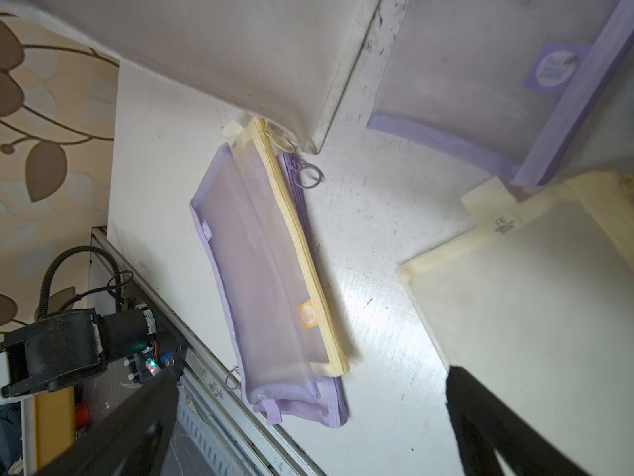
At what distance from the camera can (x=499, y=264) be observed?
0.166 meters

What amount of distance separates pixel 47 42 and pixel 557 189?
741 mm

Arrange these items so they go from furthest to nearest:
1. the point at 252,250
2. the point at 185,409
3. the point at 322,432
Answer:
the point at 185,409 > the point at 252,250 > the point at 322,432

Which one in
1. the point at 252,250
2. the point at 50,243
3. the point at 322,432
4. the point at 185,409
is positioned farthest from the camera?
the point at 50,243

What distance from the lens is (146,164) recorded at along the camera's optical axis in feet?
1.423

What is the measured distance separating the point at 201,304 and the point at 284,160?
8.79 inches

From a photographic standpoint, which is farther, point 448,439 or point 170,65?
point 448,439

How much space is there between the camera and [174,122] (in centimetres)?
37.8

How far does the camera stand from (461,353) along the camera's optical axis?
0.589 feet

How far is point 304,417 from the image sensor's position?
252mm

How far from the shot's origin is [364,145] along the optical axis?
211 mm

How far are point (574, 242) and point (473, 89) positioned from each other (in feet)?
0.324

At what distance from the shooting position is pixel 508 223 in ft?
0.532

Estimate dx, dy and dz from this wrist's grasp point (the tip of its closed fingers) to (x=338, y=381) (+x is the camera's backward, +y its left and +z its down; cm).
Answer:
(-13.9, -2.2, 6.8)

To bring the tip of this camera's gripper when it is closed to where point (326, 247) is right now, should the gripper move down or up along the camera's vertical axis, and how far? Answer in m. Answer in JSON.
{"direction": "up", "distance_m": 0.041}

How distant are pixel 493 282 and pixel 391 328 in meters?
0.074

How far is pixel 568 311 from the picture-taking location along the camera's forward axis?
0.150m

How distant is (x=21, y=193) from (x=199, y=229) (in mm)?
458

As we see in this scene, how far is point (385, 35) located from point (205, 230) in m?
0.264

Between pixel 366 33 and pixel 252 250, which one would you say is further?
pixel 252 250

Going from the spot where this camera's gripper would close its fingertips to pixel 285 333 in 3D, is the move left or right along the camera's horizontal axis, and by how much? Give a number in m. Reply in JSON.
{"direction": "left", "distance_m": 0.027}

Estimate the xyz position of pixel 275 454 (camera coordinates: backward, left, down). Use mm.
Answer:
(-278, 44, 210)

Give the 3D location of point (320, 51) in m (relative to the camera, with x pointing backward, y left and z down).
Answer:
(-0.197, -0.002, -0.130)

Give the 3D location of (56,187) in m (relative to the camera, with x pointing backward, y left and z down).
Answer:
(-0.527, 0.543, -0.097)

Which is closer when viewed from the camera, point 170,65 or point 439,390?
point 170,65

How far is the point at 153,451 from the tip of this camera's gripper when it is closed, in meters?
0.052

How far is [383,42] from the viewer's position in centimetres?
19.8
